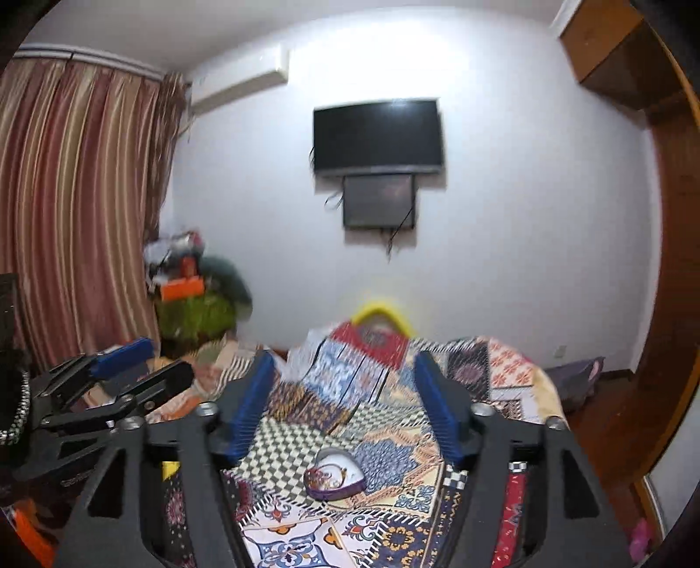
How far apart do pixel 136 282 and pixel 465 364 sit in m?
1.952

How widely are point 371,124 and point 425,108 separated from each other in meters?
0.323

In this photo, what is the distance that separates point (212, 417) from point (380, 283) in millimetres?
1517

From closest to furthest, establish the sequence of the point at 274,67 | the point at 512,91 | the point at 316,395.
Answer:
the point at 316,395, the point at 512,91, the point at 274,67

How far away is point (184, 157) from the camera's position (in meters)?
1.776

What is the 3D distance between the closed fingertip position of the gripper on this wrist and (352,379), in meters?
0.625

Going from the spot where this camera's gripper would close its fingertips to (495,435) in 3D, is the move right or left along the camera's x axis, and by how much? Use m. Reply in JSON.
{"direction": "right", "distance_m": 0.048}

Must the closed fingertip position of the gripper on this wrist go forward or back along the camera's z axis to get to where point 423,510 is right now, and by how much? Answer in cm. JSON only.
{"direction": "forward", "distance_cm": 14.5}

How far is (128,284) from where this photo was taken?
1.437m

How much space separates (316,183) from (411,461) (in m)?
1.504

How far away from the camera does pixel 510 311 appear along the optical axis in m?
1.371

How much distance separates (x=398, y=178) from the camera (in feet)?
4.379

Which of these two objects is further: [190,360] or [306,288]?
[306,288]

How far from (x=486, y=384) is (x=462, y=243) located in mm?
922

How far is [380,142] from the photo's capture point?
131.3 cm

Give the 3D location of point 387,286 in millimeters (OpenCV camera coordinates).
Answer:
(271, -16, 1559)

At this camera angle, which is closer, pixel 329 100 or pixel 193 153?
pixel 329 100

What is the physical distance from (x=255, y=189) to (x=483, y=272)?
4.964 feet

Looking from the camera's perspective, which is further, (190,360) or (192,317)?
(192,317)

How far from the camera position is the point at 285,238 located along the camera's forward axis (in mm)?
1674

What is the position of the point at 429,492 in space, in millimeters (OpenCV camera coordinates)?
(133, 305, 304)

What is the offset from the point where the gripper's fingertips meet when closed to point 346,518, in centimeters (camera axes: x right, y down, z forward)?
(0.6, 28.5, 14.8)

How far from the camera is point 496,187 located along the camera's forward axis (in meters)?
1.247

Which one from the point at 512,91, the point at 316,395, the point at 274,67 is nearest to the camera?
the point at 316,395

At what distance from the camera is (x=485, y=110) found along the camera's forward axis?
3.751ft

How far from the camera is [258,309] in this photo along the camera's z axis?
1854 mm

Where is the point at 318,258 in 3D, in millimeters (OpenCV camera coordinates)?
(-140, -185, 1640)
